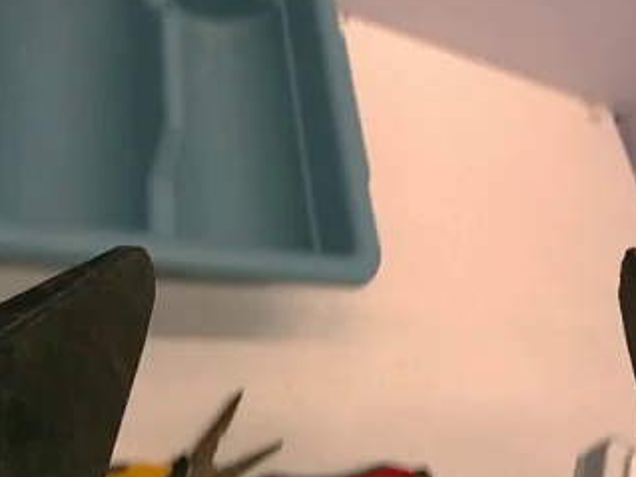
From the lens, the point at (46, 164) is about 49.0 cm away.
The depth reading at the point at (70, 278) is 13.0 cm.
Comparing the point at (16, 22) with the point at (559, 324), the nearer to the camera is the point at (16, 22).
